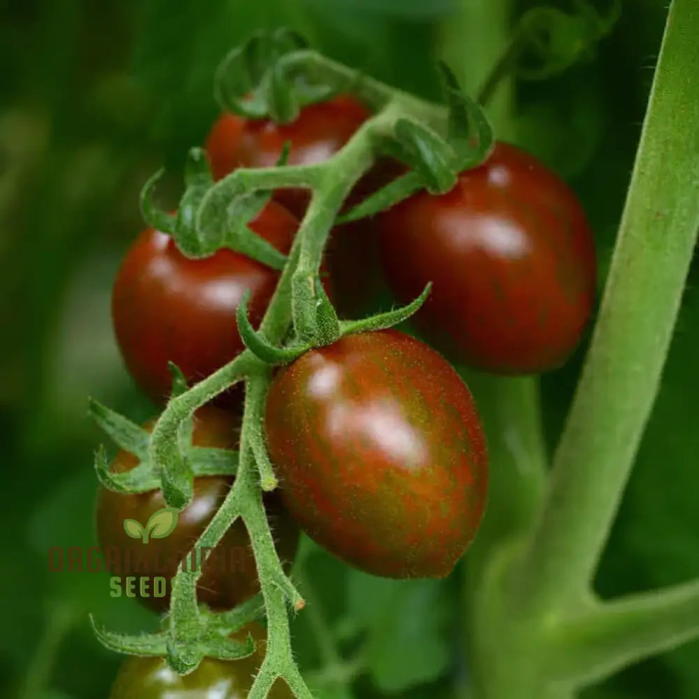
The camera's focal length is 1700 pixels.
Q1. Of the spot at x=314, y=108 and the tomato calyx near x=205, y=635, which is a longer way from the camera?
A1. The spot at x=314, y=108.

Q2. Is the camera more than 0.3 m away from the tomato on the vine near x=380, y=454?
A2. Nope.

